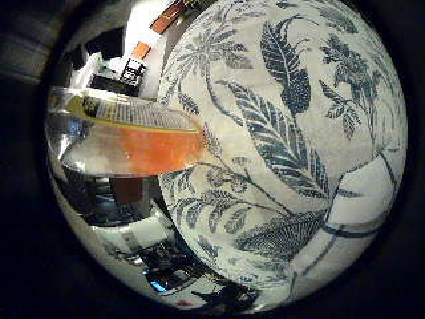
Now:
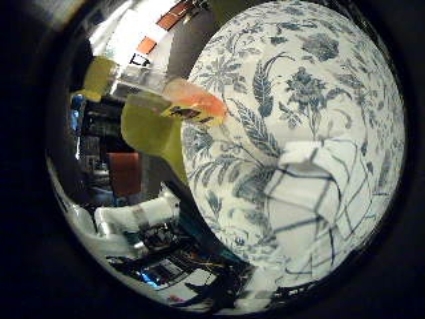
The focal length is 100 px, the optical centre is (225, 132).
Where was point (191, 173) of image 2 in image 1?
[172, 206]
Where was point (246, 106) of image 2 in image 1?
[254, 93]
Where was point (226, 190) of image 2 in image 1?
[223, 240]
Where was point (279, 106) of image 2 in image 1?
[323, 90]
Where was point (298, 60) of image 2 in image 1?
[321, 26]
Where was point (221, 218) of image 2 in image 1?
[219, 262]
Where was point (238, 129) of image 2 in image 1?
[240, 142]
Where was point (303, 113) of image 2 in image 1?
[359, 105]
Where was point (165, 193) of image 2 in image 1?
[156, 213]
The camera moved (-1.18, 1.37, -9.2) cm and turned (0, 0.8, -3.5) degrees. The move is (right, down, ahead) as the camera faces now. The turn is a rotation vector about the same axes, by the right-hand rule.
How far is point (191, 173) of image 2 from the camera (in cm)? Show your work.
Match in image 1: (172, 206)
Lens distortion: too large to triangulate
Depth by eye ≈ 20.6 cm
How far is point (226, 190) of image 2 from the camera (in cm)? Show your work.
Match in image 1: (223, 240)
Lens distortion: too large to triangulate
Depth by eye ≈ 16.7 cm
